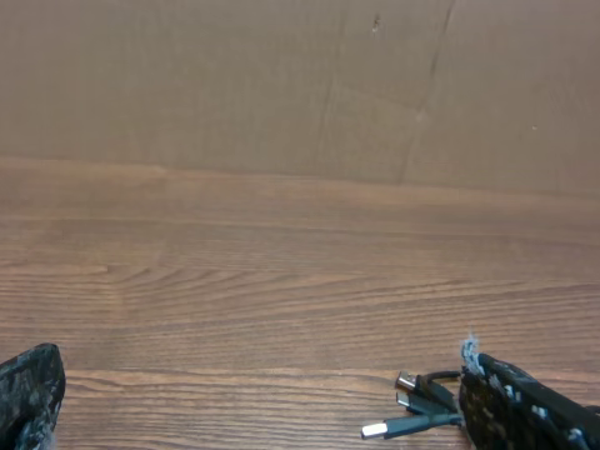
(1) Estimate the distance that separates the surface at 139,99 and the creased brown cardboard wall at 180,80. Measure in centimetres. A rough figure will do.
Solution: 6 cm
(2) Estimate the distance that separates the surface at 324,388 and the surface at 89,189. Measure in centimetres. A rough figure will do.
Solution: 39 cm
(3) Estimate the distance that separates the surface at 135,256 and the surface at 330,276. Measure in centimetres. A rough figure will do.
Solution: 20 cm
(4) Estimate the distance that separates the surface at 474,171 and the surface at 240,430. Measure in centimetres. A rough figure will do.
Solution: 59 cm
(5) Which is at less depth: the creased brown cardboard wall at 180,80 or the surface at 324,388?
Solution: The surface at 324,388
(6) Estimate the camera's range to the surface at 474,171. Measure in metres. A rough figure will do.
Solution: 0.69 m
